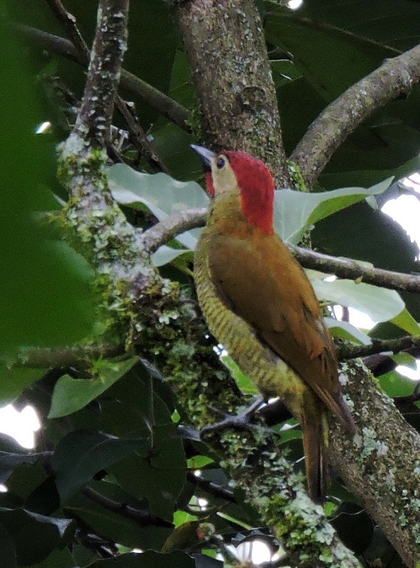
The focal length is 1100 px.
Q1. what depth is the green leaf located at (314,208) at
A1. That's 61.7 cm.

